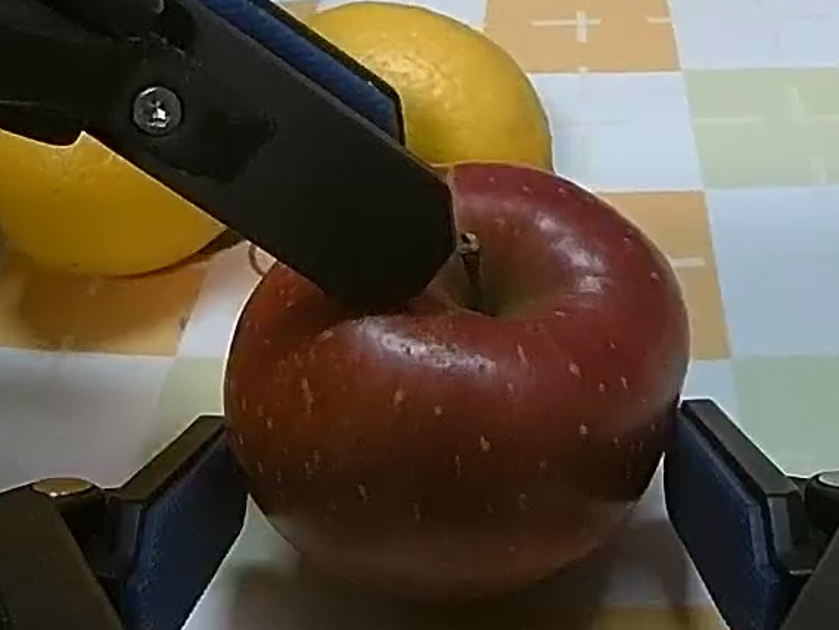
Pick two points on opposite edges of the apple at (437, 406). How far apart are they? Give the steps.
True span: about 5.9 cm
Opposite edges: (260, 505), (674, 276)
Span in the image = sqrt((674 - 260)^2 + (505 - 276)^2) = 473 px
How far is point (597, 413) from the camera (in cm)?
12.2
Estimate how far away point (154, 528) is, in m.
0.104
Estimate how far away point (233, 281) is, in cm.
23.5
